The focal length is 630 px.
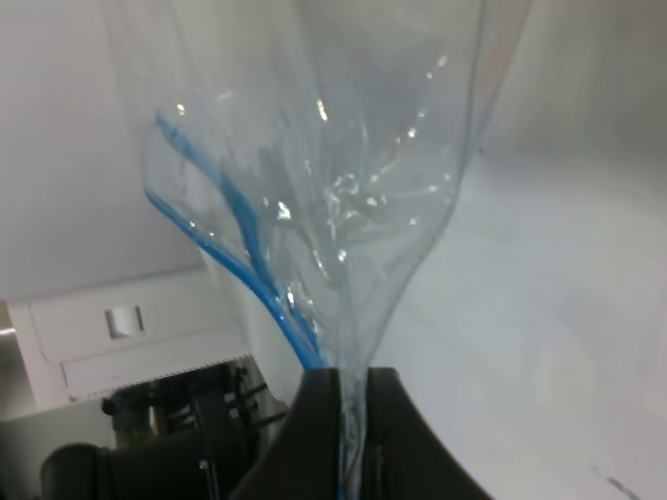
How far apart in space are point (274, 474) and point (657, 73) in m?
0.091

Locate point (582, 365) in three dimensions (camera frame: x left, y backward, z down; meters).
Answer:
(-0.057, -0.144, 0.025)

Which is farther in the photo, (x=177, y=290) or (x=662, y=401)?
(x=177, y=290)

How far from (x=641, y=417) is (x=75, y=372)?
1593 millimetres

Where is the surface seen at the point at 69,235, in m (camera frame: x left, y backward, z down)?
(0.365, -0.883, -0.026)

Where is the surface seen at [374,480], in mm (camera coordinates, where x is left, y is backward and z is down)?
(-6, -93, 33)

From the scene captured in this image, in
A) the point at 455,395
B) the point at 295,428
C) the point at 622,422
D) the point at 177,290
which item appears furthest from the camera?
the point at 177,290

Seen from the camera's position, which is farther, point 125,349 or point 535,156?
point 125,349

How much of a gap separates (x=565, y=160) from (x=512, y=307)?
46 mm

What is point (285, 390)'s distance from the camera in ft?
1.461

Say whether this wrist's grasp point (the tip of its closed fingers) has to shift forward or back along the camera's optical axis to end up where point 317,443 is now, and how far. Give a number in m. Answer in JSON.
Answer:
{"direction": "back", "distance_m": 0.030}

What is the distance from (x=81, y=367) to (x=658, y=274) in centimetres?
160.0

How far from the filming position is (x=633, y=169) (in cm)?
11.8

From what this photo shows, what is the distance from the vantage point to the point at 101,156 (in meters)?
0.819

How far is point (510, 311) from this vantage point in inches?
6.54

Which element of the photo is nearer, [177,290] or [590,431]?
[590,431]

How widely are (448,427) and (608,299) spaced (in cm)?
10.0

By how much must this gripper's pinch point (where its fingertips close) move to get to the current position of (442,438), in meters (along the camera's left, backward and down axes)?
(-0.035, -0.104, 0.034)

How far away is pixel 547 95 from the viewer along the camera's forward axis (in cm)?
13.5

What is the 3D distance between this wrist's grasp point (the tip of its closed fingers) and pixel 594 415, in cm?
6.1

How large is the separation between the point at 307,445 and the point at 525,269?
0.287ft

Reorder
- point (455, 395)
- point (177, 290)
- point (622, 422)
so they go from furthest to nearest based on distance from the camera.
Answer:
1. point (177, 290)
2. point (455, 395)
3. point (622, 422)

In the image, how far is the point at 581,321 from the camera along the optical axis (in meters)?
0.141

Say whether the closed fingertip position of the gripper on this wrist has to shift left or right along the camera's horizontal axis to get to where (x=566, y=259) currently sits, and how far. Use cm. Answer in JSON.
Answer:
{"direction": "right", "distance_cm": 4.8}

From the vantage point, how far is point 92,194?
851mm

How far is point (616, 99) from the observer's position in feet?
0.387

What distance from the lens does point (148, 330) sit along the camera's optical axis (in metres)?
1.559
